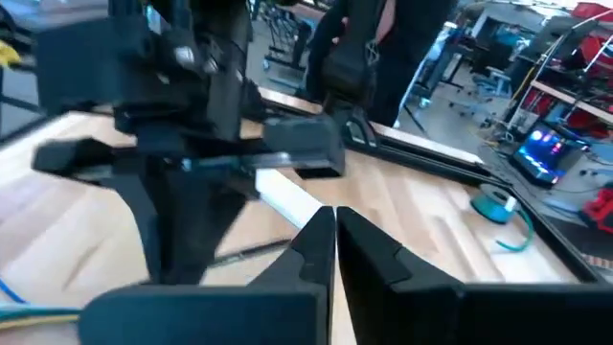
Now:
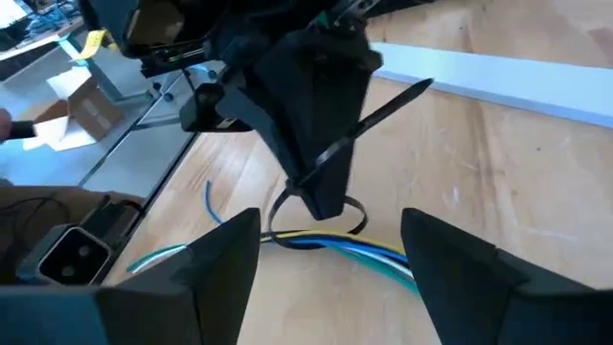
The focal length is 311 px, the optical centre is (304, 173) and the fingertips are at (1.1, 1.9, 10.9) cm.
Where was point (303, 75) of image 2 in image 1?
[206, 196]
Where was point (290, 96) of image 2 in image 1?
[186, 206]
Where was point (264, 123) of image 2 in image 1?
[146, 211]
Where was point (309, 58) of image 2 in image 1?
[215, 188]
